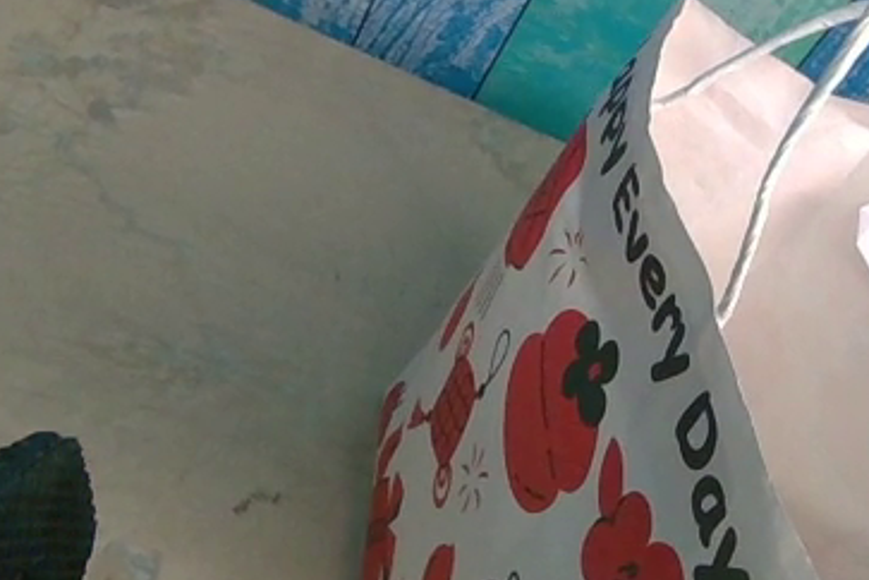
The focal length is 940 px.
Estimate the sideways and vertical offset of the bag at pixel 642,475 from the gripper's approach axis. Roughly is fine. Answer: right by 3 cm and down by 10 cm
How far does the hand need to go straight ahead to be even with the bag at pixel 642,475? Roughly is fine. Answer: about 9 cm
